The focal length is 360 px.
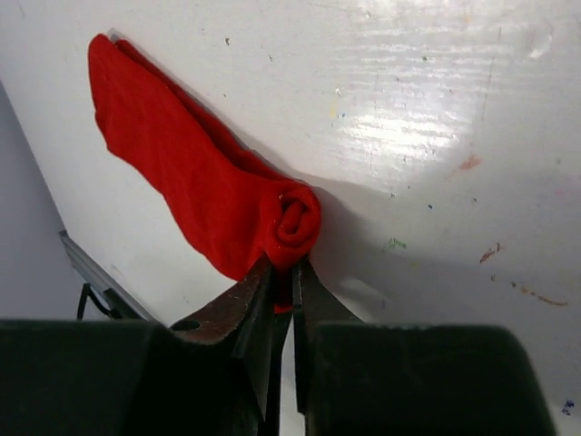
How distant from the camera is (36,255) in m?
0.605

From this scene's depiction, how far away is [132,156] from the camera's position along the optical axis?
240 mm

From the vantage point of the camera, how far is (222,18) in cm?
13.9

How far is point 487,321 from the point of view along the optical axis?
0.112 meters

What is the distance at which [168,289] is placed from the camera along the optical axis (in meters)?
0.326

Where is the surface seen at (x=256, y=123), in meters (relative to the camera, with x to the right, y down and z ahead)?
(-0.017, -0.039, 0.150)

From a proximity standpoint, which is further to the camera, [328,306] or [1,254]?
[1,254]

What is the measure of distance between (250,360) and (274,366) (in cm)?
9.2

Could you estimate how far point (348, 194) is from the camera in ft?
0.430

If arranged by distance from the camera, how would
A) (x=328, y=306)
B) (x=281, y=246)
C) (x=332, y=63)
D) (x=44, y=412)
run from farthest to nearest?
1. (x=281, y=246)
2. (x=332, y=63)
3. (x=328, y=306)
4. (x=44, y=412)

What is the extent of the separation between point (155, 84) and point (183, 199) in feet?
0.201

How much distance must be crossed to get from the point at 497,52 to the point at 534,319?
7.4 cm

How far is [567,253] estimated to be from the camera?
3.48 inches

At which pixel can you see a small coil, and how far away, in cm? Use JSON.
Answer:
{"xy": [298, 218], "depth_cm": 14.4}

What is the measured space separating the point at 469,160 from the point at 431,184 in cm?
1.4

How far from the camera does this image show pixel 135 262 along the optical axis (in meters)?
0.367

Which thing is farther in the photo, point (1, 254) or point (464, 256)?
point (1, 254)

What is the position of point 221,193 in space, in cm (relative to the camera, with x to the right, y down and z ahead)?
(-3.6, -1.1, 16.9)
